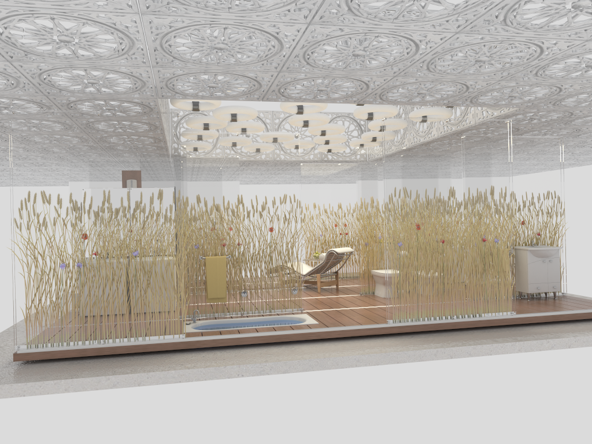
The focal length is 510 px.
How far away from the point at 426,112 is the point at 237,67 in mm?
4369

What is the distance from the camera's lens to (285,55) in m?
4.55

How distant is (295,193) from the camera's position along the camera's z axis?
7.47 meters

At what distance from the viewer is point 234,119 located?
8377mm

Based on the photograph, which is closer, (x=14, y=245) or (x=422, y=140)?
(x=14, y=245)

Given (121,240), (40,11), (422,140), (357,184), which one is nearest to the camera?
(40,11)

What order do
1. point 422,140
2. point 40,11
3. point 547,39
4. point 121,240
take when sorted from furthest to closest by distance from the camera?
1. point 422,140
2. point 121,240
3. point 547,39
4. point 40,11

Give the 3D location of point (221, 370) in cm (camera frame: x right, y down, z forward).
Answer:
(-78, 154, 532)

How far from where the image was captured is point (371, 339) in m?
6.39

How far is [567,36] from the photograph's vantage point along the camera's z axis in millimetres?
4234

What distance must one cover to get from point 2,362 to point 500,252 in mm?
6166

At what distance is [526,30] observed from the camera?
4.08 meters

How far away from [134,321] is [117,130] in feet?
7.08

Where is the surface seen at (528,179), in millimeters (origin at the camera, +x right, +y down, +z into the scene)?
(3761, -687, 8286)

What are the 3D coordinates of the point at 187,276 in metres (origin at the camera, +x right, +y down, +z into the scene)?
(-1.52, 0.76, 7.13)

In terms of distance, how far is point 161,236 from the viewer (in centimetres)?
585

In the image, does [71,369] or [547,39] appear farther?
[71,369]

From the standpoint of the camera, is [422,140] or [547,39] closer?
[547,39]

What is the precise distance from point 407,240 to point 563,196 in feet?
11.8

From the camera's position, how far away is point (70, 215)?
565 centimetres

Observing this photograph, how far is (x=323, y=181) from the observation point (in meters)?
11.4

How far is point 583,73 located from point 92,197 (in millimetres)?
5412

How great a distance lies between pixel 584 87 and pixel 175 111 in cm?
875
